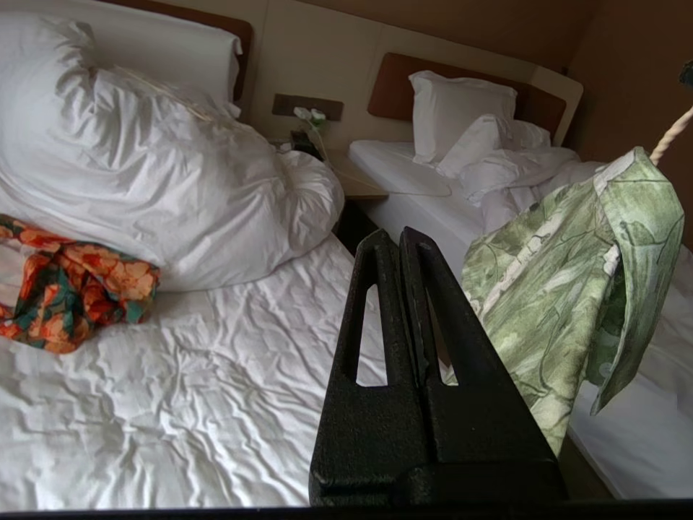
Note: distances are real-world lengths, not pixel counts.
Quick check: how far is the spot at [321, 214] from the spot at [229, 400]?
0.63 m.

distance from camera to the spot at [41, 223]?
0.94 m.

What depth would a depth sensor at the camera report for the spot at [317, 227]?
1.30 m.

In three-dimensional space, how far apart are the spot at [41, 223] and the spot at [335, 142]?
1.52 m.

